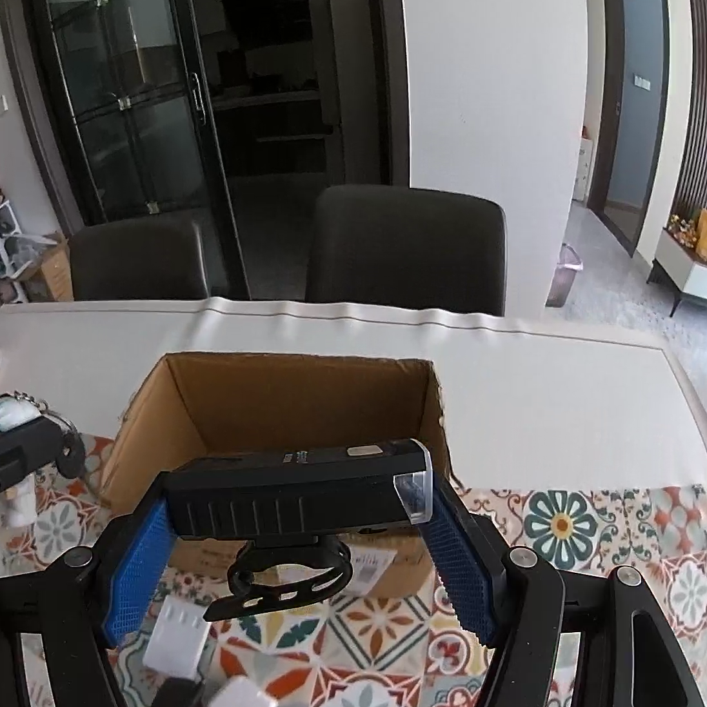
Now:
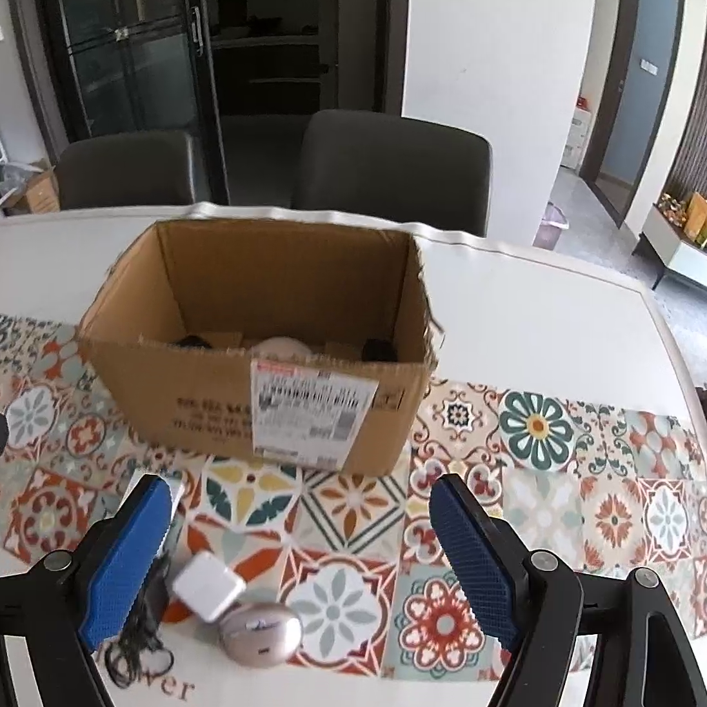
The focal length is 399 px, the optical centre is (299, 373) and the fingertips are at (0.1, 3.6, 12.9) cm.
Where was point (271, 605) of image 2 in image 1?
out of view
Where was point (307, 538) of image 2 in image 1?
[335, 658]
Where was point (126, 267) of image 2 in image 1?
[141, 408]
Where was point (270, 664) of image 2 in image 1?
out of view
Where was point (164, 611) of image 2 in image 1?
out of view
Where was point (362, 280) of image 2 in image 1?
[382, 408]
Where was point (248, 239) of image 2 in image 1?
[262, 372]
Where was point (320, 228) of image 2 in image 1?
[337, 363]
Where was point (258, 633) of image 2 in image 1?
out of view
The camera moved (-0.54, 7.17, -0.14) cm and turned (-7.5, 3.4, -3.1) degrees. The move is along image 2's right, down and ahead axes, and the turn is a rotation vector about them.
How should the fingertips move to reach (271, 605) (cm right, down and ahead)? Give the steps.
In image 1: out of view, so can't triangulate
Depth by eye ≈ 25.9 cm
Right of the camera ≈ -2.1 cm
Down from the camera ≈ 17.1 cm
Offset = (right, down, depth) − fingertips = (-2.1, 17.1, 25.9) − (0.1, 3.6, 12.9) = (-2.2, 13.5, 13.0) cm
Would closing now pinch that exact spot? no
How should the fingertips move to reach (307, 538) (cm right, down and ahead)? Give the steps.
In image 1: (335, 658)
Lens distortion: too large to triangulate
Depth by eye ≈ 31.3 cm
Right of the camera ≈ 0.6 cm
Down from the camera ≈ 13.7 cm
Offset = (right, down, depth) − fingertips = (0.6, 13.7, 31.3) − (0.1, 3.6, 12.9) = (0.5, 10.1, 18.4) cm
Would closing now pinch that exact spot? no
